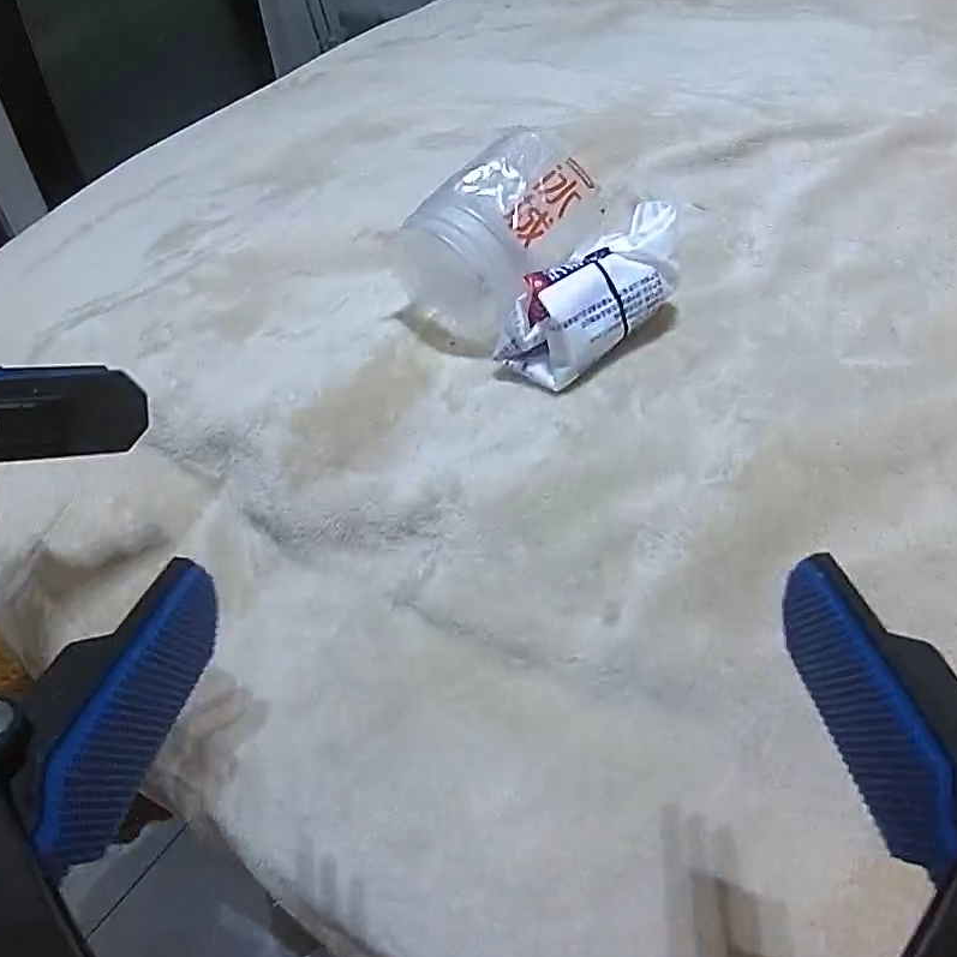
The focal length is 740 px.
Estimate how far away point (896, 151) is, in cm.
37.3
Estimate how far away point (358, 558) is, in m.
0.253
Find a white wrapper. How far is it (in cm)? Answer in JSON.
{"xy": [579, 311], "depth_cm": 27.1}
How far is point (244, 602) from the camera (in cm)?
25.2
